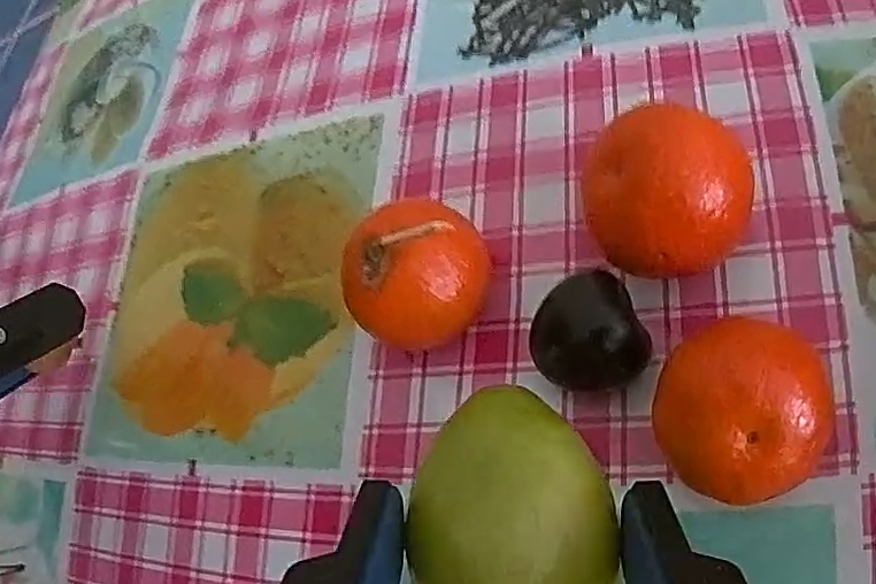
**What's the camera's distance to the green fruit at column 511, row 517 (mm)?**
approx. 111mm

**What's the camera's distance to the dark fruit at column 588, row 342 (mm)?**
approx. 150mm

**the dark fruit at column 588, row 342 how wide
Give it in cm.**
approx. 2.5cm

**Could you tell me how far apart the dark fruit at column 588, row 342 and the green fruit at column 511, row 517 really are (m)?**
approx. 0.051m

